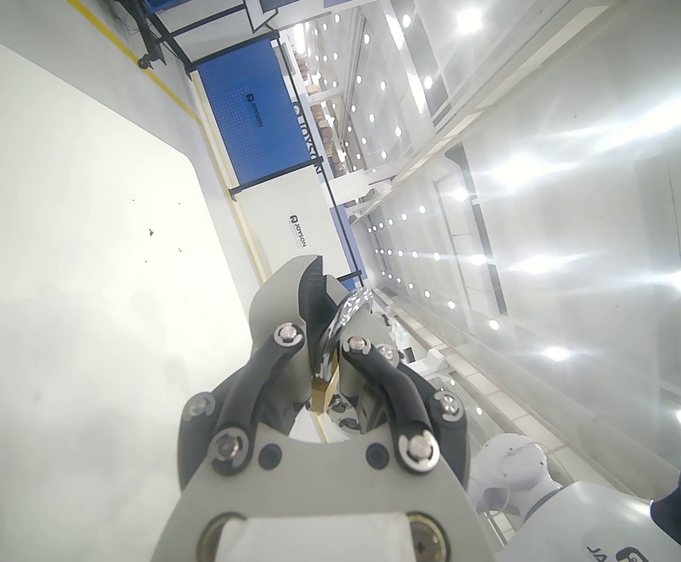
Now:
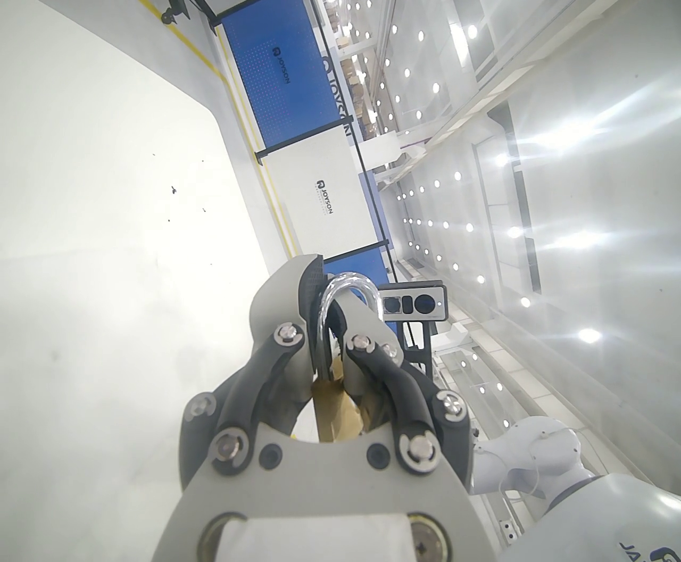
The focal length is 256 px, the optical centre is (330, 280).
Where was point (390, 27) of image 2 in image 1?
[355, 77]
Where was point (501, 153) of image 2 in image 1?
[459, 187]
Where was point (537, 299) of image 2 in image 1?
[505, 322]
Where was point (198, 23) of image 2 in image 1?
[174, 68]
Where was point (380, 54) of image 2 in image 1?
[346, 100]
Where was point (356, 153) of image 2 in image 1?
[326, 189]
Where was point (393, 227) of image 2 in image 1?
[366, 258]
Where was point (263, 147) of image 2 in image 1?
[236, 184]
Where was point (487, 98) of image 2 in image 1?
[444, 140]
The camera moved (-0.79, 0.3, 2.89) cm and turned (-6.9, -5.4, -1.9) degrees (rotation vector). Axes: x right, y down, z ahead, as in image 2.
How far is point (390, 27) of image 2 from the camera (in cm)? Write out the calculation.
Same point in image 1: (355, 77)
Lens distortion: too large to triangulate
Depth by eye: about 535.0 cm
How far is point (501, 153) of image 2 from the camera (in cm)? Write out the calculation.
Same point in image 1: (459, 187)
Lens distortion: too large to triangulate
Depth by eye: about 484.9 cm
